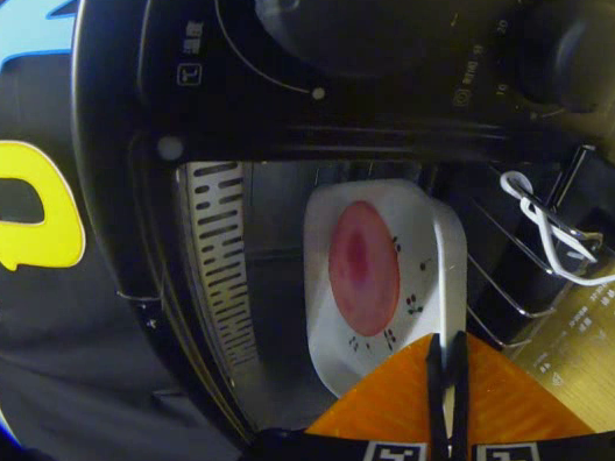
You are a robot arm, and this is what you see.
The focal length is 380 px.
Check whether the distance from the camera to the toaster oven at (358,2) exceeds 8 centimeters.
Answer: no
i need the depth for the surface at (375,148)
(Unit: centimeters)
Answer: 8.7 centimeters
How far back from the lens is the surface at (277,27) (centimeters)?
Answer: 5.7 centimeters
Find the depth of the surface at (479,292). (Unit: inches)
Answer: 6.2 inches
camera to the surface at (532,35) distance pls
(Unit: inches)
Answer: 2.6 inches
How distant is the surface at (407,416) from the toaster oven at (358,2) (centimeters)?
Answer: 11.4 centimeters
